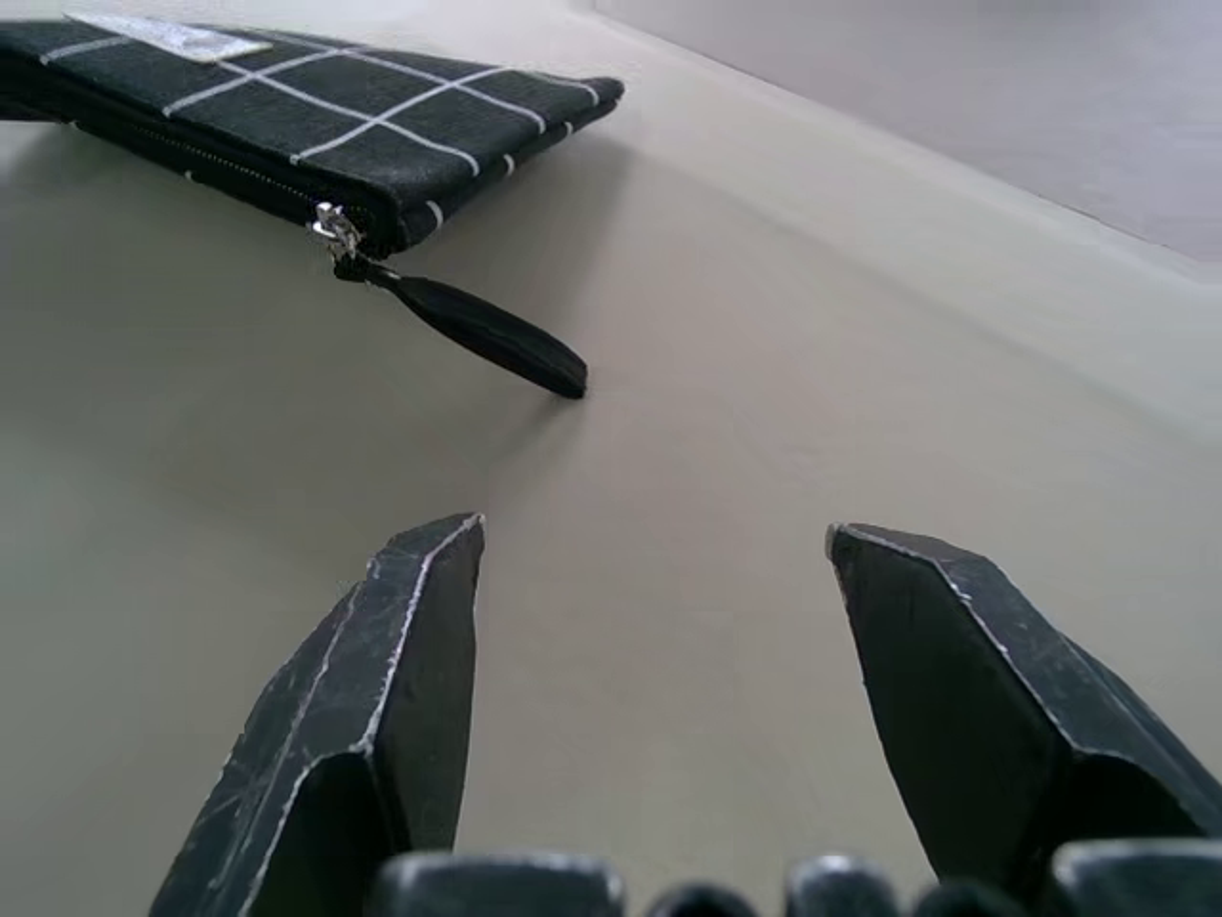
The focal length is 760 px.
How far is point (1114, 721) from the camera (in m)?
0.059
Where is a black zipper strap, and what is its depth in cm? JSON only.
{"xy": [472, 323], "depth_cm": 17.0}
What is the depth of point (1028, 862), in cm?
6.0
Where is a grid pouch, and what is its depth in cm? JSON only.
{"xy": [363, 144], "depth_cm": 17.4}
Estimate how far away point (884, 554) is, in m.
0.084
